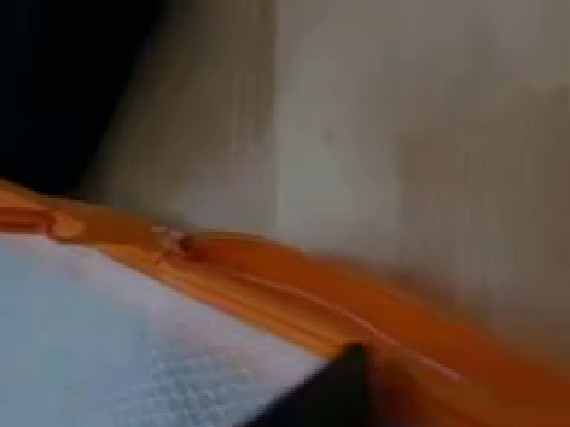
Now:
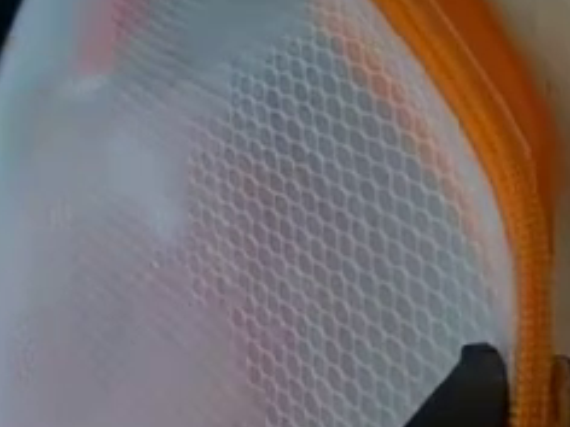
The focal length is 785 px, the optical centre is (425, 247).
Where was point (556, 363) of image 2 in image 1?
on the gripper
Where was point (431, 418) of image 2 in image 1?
on the gripper
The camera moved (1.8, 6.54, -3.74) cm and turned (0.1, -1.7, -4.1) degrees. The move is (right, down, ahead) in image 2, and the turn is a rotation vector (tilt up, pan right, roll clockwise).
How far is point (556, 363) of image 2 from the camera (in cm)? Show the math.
Same point in image 1: it moves with the camera, so can't triangulate
Depth by eye ≈ 9.6 cm
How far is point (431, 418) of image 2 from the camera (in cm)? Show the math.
Same point in image 1: it moves with the camera, so can't triangulate
Depth by eye ≈ 7.9 cm
